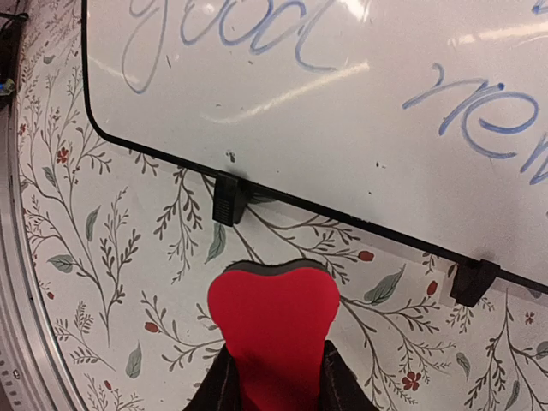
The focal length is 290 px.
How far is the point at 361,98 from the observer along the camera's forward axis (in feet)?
0.379

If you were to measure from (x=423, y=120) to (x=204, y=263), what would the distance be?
0.147m

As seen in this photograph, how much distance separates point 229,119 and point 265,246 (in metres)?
0.078

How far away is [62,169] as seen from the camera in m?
0.205

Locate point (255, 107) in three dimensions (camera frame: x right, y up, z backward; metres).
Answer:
(-0.009, 0.046, -0.134)

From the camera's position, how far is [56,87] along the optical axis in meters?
0.227

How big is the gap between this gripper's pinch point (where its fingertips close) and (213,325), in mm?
90

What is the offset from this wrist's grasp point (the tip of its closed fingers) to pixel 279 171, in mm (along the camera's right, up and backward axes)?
(1, 69, -55)

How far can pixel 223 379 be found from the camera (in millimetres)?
71

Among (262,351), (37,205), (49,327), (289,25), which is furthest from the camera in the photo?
(37,205)

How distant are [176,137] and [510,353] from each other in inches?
10.54

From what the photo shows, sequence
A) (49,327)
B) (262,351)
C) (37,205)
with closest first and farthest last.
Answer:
1. (262,351)
2. (49,327)
3. (37,205)

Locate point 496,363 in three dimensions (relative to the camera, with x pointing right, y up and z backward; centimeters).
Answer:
(15.5, -11.2, -14.3)

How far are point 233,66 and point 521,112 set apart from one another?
5.23 inches

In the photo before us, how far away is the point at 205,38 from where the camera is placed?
0.123 m

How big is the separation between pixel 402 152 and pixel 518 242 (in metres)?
0.086

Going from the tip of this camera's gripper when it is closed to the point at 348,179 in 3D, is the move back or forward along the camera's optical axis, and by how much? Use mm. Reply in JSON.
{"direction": "forward", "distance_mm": 44}

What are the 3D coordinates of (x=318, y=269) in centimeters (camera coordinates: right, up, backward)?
(1.2, -1.9, -8.1)

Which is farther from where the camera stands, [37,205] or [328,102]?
[37,205]

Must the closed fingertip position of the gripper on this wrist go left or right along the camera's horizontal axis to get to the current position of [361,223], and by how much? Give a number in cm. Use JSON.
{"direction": "right", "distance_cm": 4.3}

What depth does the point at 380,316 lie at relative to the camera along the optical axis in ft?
0.527

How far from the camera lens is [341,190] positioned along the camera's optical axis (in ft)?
0.465

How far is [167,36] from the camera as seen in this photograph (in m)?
0.128

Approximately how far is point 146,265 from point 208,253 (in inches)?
1.81

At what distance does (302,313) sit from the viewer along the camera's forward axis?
0.080 meters

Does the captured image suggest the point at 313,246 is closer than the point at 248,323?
No

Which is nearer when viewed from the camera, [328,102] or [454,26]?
[454,26]
